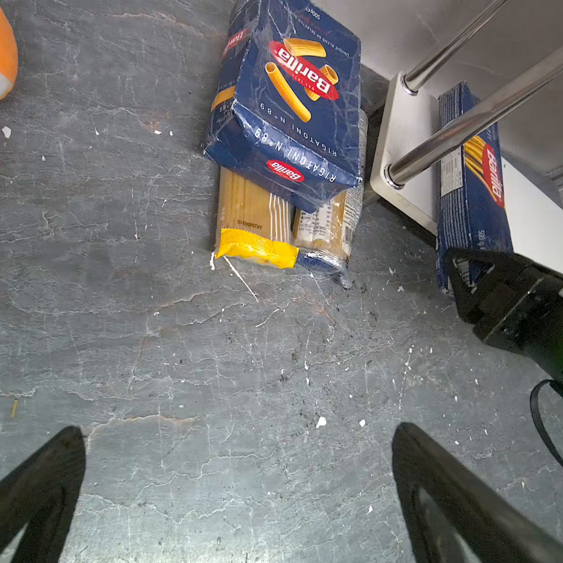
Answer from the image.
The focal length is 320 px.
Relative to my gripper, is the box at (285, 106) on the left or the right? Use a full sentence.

In the photo, the box at (285, 106) is found to the right of the gripper.

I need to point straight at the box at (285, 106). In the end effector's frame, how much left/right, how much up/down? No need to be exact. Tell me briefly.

You'd move 4 cm to the right and 8 cm up.

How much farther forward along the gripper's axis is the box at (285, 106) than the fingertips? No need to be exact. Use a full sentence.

Moving straight along its axis, the tool tip reaches the level of the box at (285, 106) after 25 cm.

